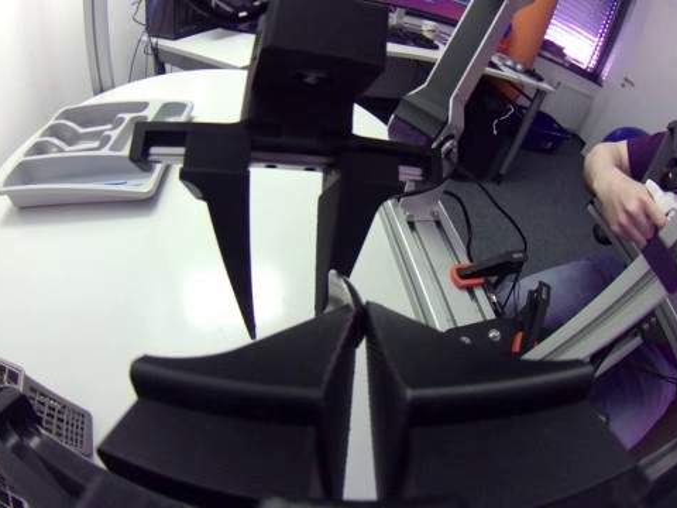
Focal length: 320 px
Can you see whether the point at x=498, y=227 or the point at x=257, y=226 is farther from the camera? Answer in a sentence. That's the point at x=498, y=227.
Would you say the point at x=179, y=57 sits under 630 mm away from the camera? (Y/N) N.
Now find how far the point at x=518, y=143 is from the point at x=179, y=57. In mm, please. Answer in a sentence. They're about 1847 mm apart.
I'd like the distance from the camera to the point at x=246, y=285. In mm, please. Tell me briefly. 140 mm.
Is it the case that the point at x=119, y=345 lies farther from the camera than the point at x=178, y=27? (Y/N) N.
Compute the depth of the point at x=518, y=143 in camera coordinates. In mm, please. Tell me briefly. 1608 mm, roughly.
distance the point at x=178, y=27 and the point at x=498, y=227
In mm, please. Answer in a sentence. The distance is about 1773 mm.
